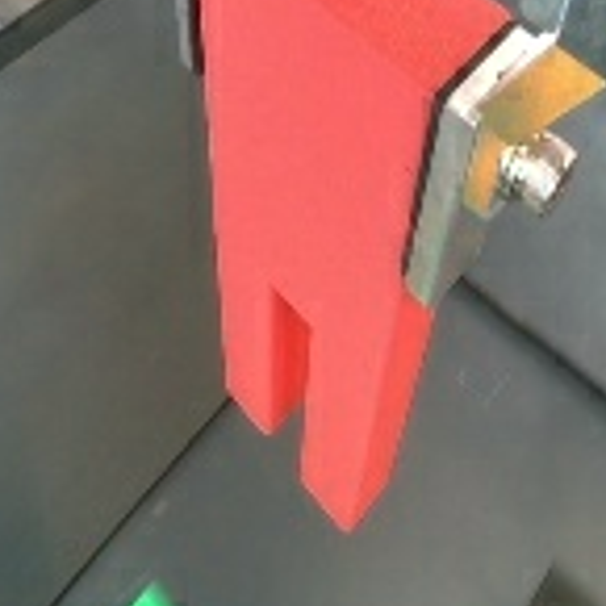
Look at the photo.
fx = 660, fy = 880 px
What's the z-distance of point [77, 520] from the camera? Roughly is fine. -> 15 inches
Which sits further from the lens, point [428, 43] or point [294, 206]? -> point [294, 206]
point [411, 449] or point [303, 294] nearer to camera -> point [303, 294]
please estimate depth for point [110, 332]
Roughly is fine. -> 16 inches
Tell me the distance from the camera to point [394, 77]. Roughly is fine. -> 5 inches
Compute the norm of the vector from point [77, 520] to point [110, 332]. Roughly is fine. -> 3 inches
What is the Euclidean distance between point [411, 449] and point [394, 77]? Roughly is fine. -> 14 inches
